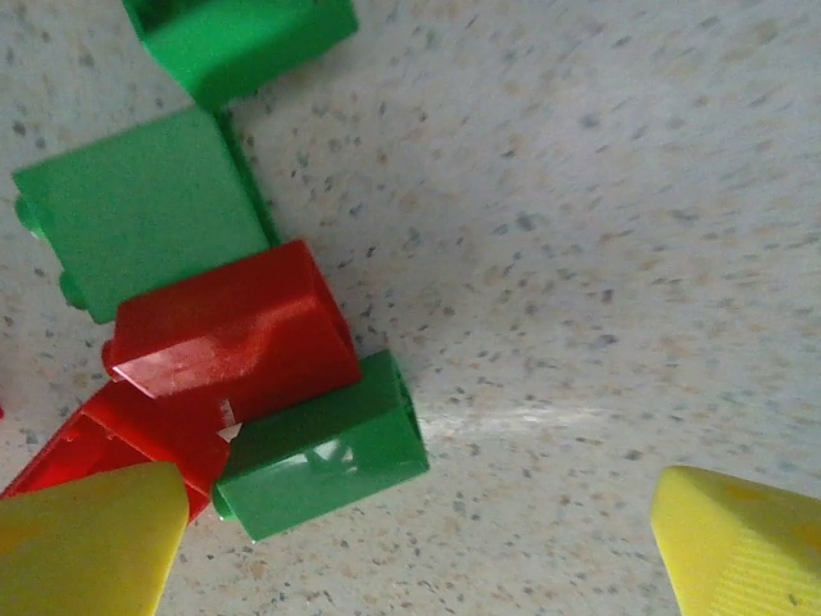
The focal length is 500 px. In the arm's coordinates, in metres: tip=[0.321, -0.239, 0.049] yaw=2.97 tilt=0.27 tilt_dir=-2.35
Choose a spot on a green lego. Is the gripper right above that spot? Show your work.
Green lego: pixel (305, 461)
Going straight down, the gripper lands at: (414, 478)
Gap right in the image: about -0.020 m
Gap up in the image: about 0.005 m
Image right, in the arm's axes = (cos(yaw), sin(yaw)) = (cos(2.97), sin(2.97)) = (-0.985, 0.171)
Image up, in the arm's axes = (-sin(yaw), cos(yaw)) = (-0.171, -0.985)
Move = gap right * image right + gap up * image up = -0.020 * (-0.985, 0.171) + 0.005 * (-0.171, -0.985) = (0.019, -0.008) m
New position = tip + move = (0.321, -0.239) + (0.019, -0.008) = (0.340, -0.247) m
Distance to move = sqrt(0.019^2 + (-0.008)^2) = 0.021 m
Lined up (within 0.02 m)? 0.021 >= 0.02, so no
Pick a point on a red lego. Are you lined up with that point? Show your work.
Red lego: pixel (244, 340)
Going straight down, the gripper lands at: (414, 478)
Gap right in the image: about -0.030 m
Gap up in the image: about 0.028 m
Image right, in the arm's axes = (cos(yaw), sin(yaw)) = (cos(2.97), sin(2.97)) = (-0.985, 0.171)
Image up, in the arm's axes = (-sin(yaw), cos(yaw)) = (-0.171, -0.985)
Move = gap right * image right + gap up * image up = -0.030 * (-0.985, 0.171) + 0.028 * (-0.171, -0.985) = (0.025, -0.033) m
New position = tip + move = (0.321, -0.239) + (0.025, -0.033) = (0.346, -0.272) m
Distance to move = sqrt(0.025^2 + (-0.033)^2) = 0.041 m
Lined up (within 0.02 m)? 0.041 >= 0.02, so no
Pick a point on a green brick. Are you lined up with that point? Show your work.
Green brick: pixel (223, 48)
Going straight down, the gripper lands at: (414, 478)
Gap right in the image: about -0.029 m
Gap up in the image: about 0.076 m
Image right, in the arm's axes = (cos(yaw), sin(yaw)) = (cos(2.97), sin(2.97)) = (-0.985, 0.171)
Image up, in the arm's axes = (-sin(yaw), cos(yaw)) = (-0.171, -0.985)
Move = gap right * image right + gap up * image up = -0.029 * (-0.985, 0.171) + 0.076 * (-0.171, -0.985) = (0.016, -0.080) m
New position = tip + move = (0.321, -0.239) + (0.016, -0.080) = (0.337, -0.319) m
Distance to move = sqrt(0.016^2 + (-0.080)^2) = 0.082 m
Lined up (within 0.02 m)? 0.082 >= 0.02, so no
